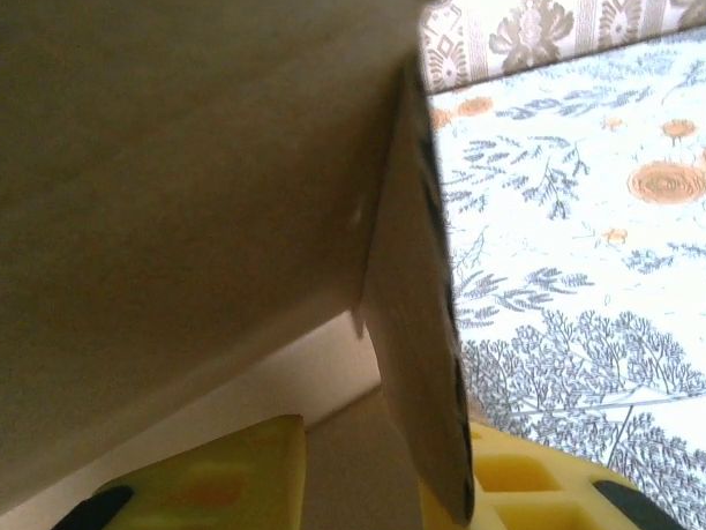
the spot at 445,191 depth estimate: 12.0 inches
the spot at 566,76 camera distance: 14.2 inches
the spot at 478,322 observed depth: 9.0 inches
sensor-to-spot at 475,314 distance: 9.2 inches
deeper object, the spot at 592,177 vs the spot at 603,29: The spot at 603,29
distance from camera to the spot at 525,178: 11.5 inches
